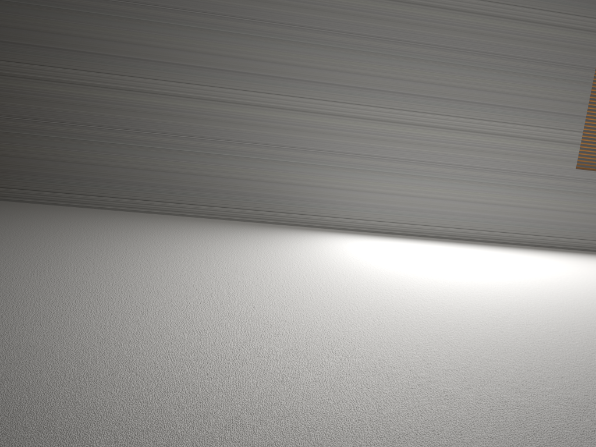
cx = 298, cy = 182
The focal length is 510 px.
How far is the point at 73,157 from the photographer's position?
3.62 m

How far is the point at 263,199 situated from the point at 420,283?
4.65 feet

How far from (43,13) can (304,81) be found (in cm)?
182

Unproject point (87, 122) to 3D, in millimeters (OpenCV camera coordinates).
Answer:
(-1475, -418, 3597)

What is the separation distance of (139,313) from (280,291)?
695 mm

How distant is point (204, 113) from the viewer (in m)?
3.69

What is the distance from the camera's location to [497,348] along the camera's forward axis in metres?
2.14

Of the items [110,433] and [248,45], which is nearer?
[110,433]

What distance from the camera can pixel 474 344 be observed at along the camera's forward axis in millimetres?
2152

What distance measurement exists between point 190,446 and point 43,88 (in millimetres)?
2959

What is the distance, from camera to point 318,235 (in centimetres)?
371

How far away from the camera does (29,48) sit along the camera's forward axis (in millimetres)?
3474

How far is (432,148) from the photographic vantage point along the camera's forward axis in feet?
13.0

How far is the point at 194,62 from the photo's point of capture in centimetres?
363

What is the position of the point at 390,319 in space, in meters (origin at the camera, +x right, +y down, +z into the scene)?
(0.42, 0.62, 2.31)

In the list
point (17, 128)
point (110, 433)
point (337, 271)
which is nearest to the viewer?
point (110, 433)

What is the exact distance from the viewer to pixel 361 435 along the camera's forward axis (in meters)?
1.45

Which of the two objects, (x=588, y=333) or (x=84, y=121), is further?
(x=84, y=121)

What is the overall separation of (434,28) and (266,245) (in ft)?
6.66

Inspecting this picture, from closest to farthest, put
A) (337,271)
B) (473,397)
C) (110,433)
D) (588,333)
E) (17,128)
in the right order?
(110,433) → (473,397) → (588,333) → (337,271) → (17,128)

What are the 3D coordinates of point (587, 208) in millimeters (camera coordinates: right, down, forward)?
(2368, 215, 4207)

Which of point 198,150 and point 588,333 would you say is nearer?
point 588,333

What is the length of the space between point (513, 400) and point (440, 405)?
0.28 metres
